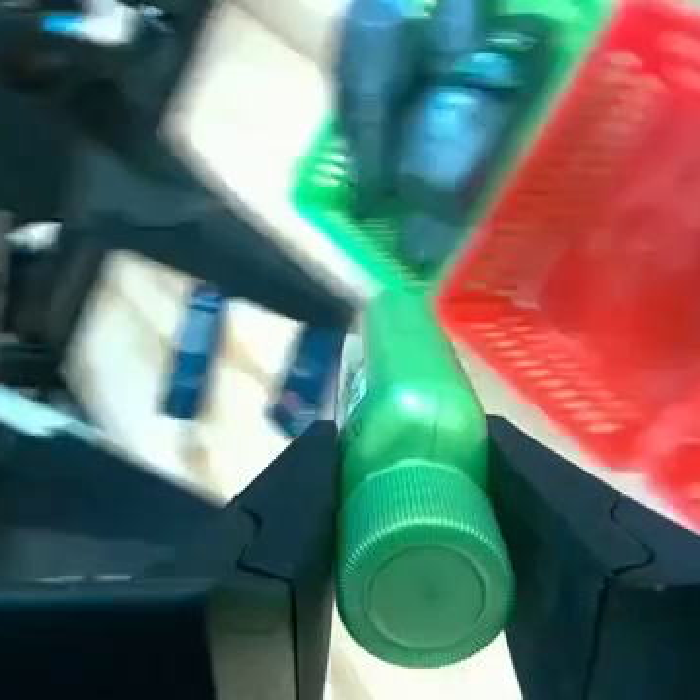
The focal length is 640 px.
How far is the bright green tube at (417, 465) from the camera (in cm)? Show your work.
Real size ≈ 2.1 cm
Edges: (341, 465), (487, 465)
Size in the image = 487 − 341 = 146 px
Depth = focal length × real size ÷ size in the image = 640 × 2.1 ÷ 146 = 9.2 cm
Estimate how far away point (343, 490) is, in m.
0.087
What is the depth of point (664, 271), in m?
0.285
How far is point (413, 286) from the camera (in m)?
0.318
